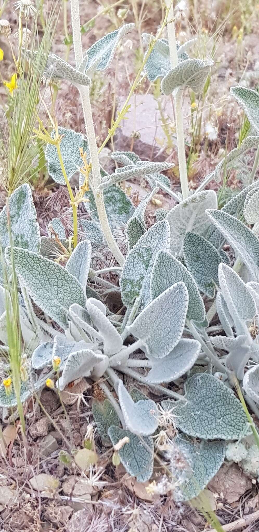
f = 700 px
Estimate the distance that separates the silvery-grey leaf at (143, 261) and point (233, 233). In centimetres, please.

10.0 centimetres

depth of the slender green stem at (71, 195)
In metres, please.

0.722 metres

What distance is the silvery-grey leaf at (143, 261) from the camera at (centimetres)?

74.3 centimetres

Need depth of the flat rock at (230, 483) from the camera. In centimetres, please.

67.4 centimetres

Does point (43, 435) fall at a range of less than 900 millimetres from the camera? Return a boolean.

True

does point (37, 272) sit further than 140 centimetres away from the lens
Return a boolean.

False

